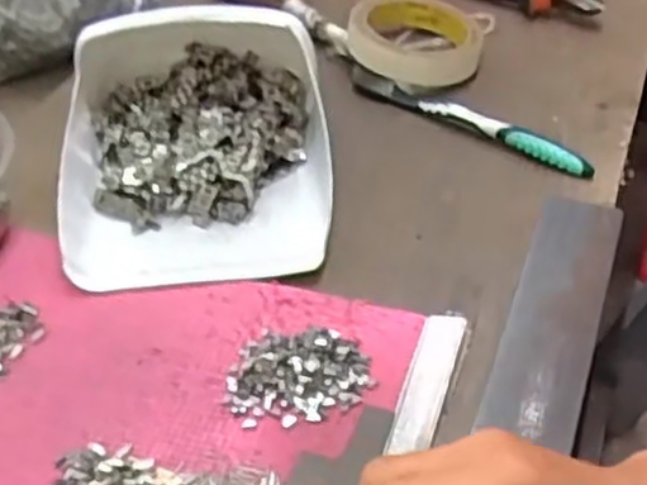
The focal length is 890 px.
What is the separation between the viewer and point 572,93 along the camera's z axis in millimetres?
635

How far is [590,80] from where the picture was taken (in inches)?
25.32

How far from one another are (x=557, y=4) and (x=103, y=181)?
379mm

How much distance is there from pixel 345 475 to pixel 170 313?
0.143 m

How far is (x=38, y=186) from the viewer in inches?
24.27

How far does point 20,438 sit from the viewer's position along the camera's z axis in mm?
444

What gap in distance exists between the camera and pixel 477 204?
1.807 feet

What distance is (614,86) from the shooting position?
2.080 ft

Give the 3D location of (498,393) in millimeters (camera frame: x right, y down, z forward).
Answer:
(90, 77, 447)

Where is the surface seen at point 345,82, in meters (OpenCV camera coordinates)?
(0.017, -0.115, 0.657)

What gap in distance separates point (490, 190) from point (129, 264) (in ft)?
0.728

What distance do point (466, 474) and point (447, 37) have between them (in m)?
0.433

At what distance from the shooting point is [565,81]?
0.645 metres

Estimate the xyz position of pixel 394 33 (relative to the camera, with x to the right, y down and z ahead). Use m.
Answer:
(0.057, -0.161, 0.698)

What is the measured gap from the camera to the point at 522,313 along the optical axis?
48.2cm

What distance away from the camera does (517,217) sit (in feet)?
1.764
